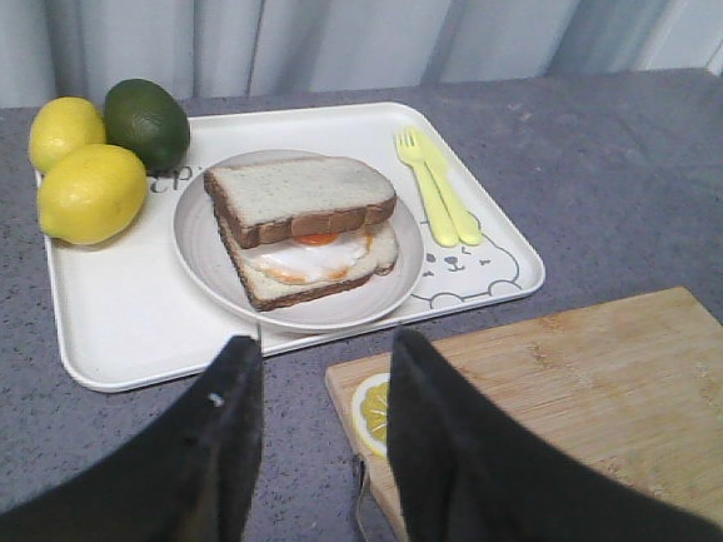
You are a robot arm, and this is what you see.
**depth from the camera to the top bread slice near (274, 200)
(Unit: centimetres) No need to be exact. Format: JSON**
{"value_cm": 46}

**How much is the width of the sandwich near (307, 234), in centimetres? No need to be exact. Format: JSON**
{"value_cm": 14}

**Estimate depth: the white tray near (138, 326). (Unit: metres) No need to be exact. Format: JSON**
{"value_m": 0.42}

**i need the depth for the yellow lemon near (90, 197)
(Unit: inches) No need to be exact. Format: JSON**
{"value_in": 17}

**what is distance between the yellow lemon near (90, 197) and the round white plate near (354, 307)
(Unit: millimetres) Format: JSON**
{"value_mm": 204}

